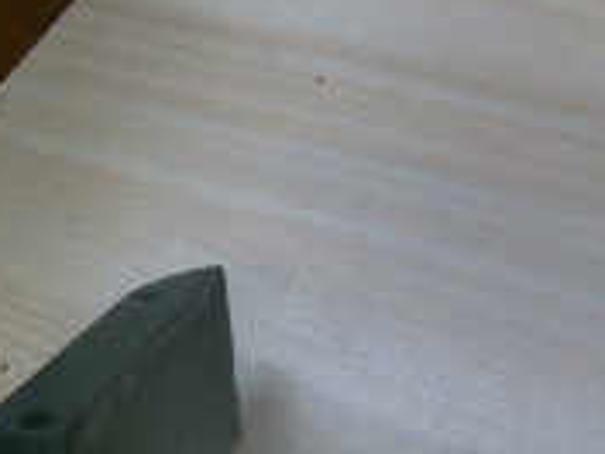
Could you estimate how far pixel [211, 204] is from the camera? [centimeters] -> Approximately 13cm.
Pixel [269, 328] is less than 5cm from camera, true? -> nope
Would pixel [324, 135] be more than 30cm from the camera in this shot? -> nope
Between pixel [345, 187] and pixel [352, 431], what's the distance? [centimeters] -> About 4cm.
